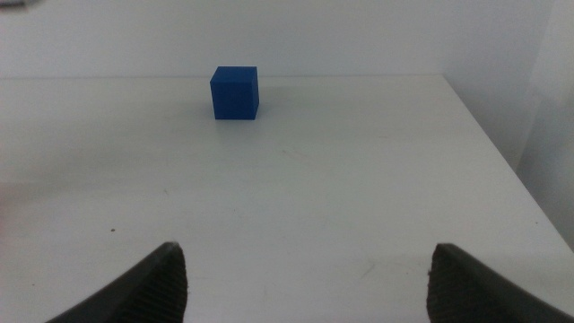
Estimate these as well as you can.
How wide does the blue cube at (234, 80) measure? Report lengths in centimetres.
5.6 centimetres.
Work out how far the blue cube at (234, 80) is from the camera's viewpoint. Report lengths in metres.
0.491 metres.
